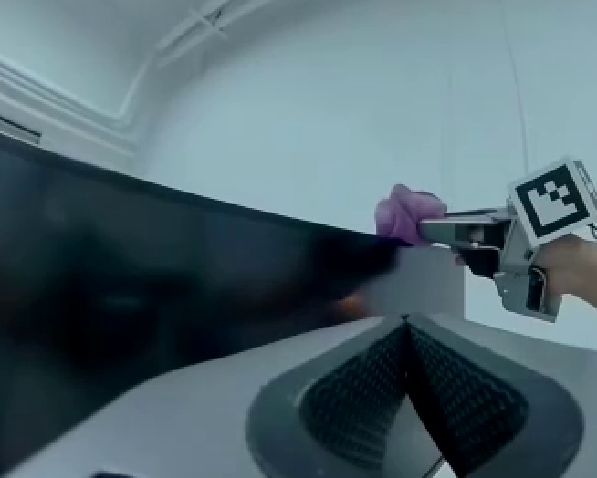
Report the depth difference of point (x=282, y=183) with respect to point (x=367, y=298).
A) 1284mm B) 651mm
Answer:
A) 1284mm
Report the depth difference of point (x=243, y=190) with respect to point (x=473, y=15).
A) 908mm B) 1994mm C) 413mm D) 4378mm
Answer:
A) 908mm
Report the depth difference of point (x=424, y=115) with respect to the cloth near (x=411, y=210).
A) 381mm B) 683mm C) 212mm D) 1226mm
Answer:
B) 683mm
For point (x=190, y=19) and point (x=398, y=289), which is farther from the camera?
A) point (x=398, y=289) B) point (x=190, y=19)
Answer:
B) point (x=190, y=19)
